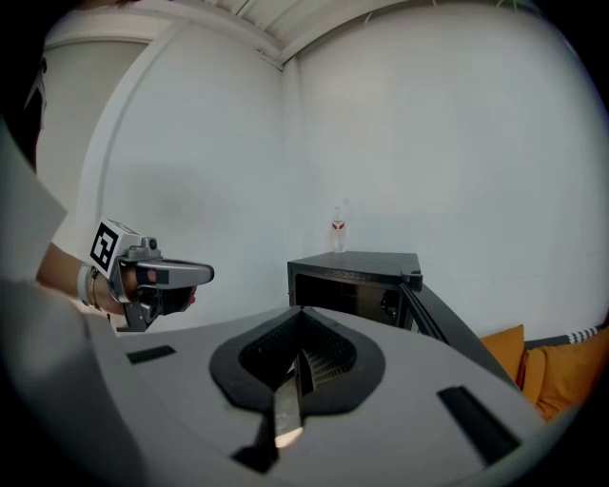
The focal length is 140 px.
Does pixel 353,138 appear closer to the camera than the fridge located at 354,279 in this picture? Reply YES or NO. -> NO
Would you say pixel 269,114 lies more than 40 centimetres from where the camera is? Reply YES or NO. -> YES
